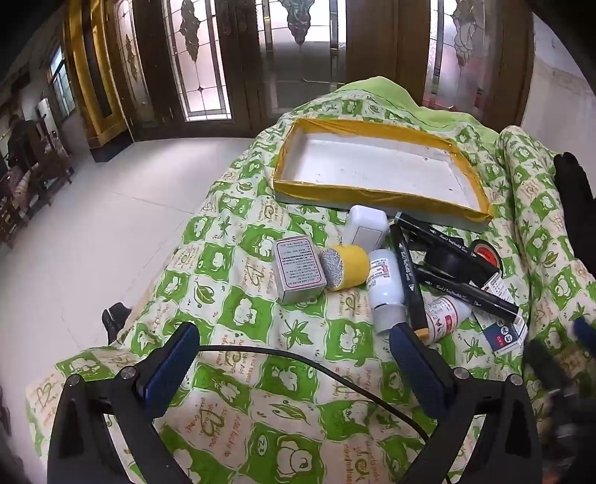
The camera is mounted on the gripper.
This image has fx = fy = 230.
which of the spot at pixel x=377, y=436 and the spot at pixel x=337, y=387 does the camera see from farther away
The spot at pixel x=337, y=387

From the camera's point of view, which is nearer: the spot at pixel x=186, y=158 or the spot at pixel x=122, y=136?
The spot at pixel x=186, y=158

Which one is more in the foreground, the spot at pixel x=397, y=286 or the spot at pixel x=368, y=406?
The spot at pixel x=368, y=406

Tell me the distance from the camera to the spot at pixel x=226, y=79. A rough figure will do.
114 centimetres

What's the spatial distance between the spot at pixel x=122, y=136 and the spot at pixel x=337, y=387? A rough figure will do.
293 centimetres

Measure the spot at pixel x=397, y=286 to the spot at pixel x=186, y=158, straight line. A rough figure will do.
164 centimetres

